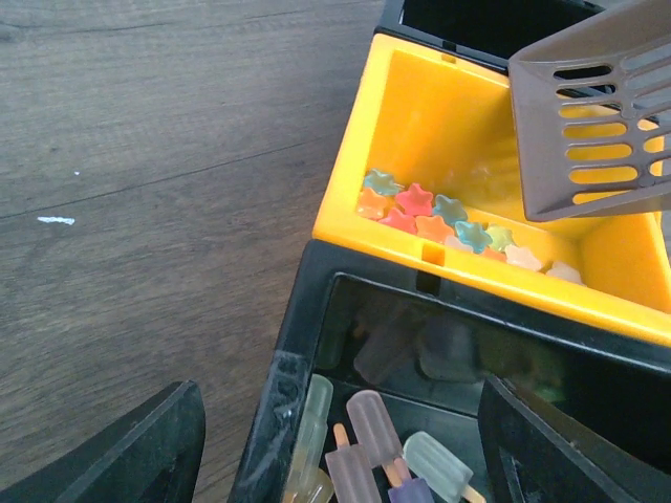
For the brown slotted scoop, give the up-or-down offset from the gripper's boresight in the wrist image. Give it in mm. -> Up: 64 mm.
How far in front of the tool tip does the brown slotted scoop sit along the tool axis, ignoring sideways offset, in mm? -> About 114 mm.
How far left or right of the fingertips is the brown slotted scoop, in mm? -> Right: 105 mm.
